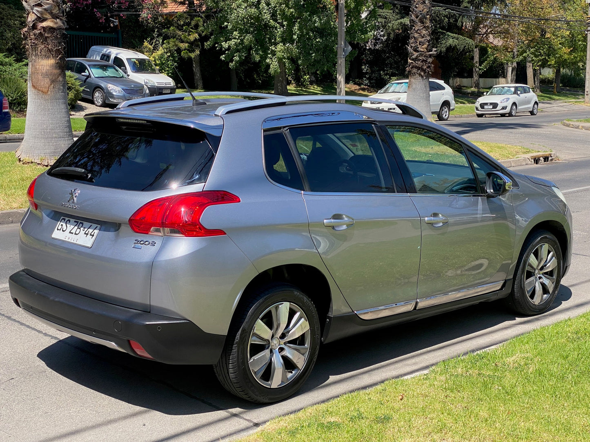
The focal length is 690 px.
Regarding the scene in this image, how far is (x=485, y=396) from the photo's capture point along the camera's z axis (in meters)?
4.02

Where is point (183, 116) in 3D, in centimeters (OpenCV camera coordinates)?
(-68, -64, 423)

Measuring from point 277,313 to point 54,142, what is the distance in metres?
9.41

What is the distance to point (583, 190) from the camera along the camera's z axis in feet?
43.1

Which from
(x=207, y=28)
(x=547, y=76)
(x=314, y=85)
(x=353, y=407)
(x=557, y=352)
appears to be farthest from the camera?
(x=547, y=76)

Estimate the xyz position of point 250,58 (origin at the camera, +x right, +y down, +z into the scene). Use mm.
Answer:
(-2362, -8634, 36688)

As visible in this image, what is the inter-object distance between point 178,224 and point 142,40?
33781 mm

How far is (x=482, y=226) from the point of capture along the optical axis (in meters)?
5.26

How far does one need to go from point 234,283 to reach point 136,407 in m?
1.04

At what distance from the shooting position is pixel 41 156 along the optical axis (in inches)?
483

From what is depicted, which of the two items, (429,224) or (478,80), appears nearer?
(429,224)

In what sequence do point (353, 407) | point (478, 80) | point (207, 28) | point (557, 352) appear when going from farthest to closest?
point (478, 80)
point (207, 28)
point (557, 352)
point (353, 407)

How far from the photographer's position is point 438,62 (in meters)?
49.5

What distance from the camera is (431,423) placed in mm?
3705

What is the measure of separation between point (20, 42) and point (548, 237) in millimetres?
28655

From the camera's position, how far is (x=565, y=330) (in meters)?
5.24

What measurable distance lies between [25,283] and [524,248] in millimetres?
3863

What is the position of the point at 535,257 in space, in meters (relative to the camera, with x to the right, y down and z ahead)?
(2.04, 0.31, 5.86)

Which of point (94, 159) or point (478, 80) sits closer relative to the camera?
point (94, 159)

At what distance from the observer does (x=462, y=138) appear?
5496 millimetres

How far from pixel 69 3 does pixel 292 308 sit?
3078cm

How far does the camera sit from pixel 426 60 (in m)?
19.0

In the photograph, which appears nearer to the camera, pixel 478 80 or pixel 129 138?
pixel 129 138
